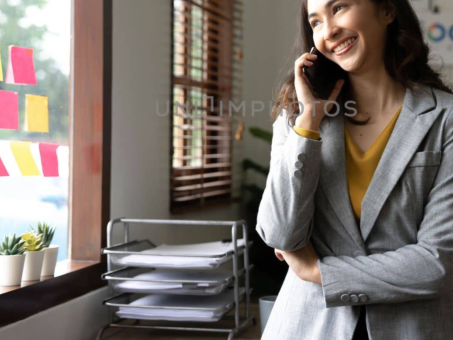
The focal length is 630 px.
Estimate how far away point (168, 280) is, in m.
1.705
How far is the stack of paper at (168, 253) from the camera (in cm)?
169.2
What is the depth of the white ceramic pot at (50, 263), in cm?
164.5
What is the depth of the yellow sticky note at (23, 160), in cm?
169.7
